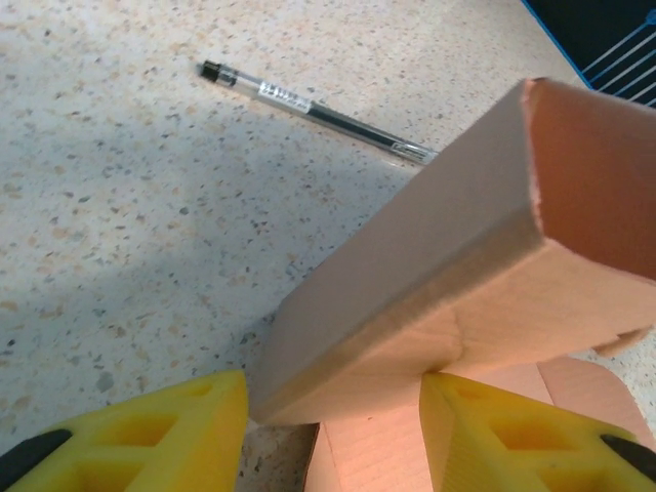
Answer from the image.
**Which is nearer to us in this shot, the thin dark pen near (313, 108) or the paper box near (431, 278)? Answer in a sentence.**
That's the paper box.

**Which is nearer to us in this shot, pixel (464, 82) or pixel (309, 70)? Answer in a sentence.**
That's pixel (309, 70).

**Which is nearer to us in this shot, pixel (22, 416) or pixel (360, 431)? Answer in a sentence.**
That's pixel (22, 416).

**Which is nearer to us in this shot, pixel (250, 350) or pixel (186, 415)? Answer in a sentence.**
That's pixel (186, 415).

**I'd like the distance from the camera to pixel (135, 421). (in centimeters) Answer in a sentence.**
It's roughly 7.0 cm from the lens.

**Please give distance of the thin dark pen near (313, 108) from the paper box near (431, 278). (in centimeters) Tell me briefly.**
15.9 cm or so.

